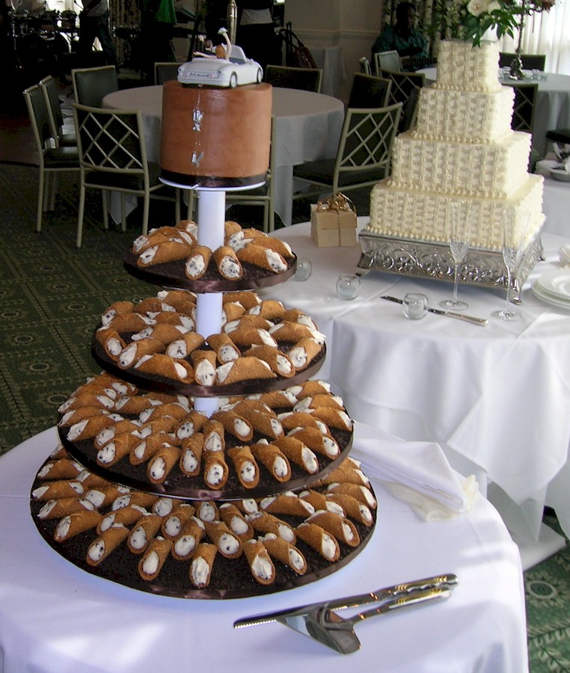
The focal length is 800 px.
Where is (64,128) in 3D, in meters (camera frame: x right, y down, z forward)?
(-2.54, -2.40, 9.27)

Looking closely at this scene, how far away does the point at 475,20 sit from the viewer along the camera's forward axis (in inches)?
90.5

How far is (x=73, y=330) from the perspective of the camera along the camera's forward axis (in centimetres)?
408

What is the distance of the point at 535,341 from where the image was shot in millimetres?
2159

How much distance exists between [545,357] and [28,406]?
2.14m

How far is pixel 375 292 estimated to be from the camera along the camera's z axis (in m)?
2.50

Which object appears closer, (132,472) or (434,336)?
(132,472)

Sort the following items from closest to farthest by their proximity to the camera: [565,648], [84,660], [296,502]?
[84,660] < [296,502] < [565,648]

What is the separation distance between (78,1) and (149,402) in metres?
16.5

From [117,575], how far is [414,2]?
378 inches

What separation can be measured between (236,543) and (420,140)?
153cm

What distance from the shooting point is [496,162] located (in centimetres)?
235

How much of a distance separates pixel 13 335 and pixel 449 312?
252cm

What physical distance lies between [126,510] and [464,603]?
0.57 meters

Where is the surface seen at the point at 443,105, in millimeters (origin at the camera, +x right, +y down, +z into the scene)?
(471, -690, 2391)

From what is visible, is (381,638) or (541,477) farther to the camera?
(541,477)

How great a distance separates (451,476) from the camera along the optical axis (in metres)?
1.50

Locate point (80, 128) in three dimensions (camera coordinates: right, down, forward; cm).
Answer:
(-128, -131, 503)

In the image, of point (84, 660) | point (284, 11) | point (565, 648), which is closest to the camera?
point (84, 660)

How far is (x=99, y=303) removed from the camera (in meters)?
4.43

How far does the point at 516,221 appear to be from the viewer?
236 centimetres

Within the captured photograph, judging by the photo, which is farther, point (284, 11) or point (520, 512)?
point (284, 11)

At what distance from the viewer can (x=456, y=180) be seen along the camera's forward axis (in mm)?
2414
